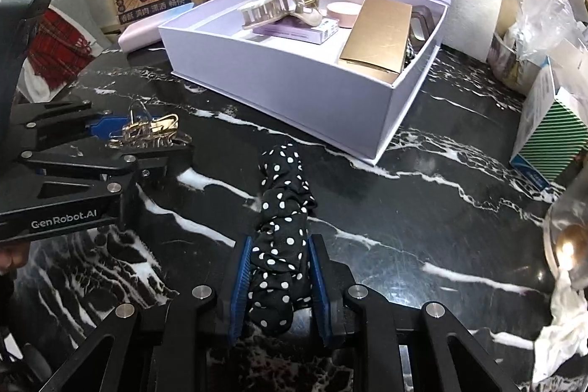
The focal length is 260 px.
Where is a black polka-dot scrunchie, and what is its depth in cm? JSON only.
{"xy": [279, 257], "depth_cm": 10.5}
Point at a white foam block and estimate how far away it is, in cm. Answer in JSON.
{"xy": [470, 22], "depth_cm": 19.7}
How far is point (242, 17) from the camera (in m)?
0.28
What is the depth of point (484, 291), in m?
0.10
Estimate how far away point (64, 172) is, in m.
0.10
